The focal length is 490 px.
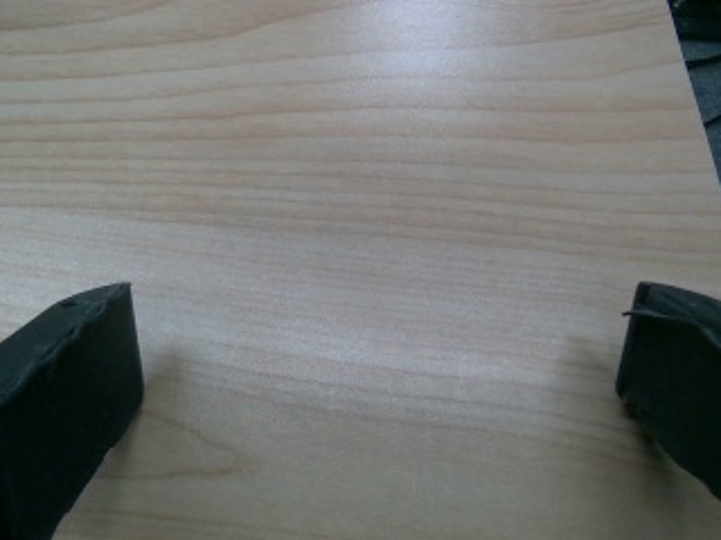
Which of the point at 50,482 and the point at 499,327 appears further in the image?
the point at 499,327

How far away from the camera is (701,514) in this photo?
3.67 inches

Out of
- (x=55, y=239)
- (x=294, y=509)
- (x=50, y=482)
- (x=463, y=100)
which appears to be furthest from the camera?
(x=463, y=100)

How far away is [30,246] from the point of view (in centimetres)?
11.1

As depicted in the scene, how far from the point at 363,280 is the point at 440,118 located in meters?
0.053

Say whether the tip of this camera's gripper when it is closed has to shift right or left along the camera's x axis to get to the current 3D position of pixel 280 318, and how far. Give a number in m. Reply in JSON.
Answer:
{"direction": "left", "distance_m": 0.021}

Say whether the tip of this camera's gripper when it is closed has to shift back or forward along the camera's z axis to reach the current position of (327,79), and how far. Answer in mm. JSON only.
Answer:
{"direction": "forward", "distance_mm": 25}

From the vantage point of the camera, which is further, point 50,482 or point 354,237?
point 354,237

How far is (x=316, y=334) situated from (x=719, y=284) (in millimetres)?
92

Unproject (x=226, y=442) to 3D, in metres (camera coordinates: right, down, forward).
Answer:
(-0.026, 0.034, 0.095)

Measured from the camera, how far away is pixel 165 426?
0.096 metres

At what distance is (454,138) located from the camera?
5.11 inches

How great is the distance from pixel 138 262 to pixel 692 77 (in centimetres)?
147.4

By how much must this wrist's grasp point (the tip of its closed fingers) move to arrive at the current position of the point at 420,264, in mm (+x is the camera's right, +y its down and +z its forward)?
(10, -8, 1)

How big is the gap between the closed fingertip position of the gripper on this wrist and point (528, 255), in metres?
0.037

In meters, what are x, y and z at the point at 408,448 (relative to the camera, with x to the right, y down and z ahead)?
(0.009, 0.035, 0.096)

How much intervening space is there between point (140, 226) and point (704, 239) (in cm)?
13.4

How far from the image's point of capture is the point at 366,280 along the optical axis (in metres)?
0.111

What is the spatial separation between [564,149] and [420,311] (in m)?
0.061

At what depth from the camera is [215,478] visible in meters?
0.092

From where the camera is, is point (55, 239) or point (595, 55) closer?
point (55, 239)

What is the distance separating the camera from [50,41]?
0.140 metres

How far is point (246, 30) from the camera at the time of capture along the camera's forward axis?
145 millimetres

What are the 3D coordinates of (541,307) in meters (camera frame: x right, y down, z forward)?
(0.040, 0.008, 0.110)

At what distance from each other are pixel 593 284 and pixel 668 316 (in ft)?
0.124

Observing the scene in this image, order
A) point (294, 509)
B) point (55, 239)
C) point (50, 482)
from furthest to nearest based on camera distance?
point (55, 239)
point (294, 509)
point (50, 482)

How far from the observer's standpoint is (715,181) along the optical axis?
0.418 ft
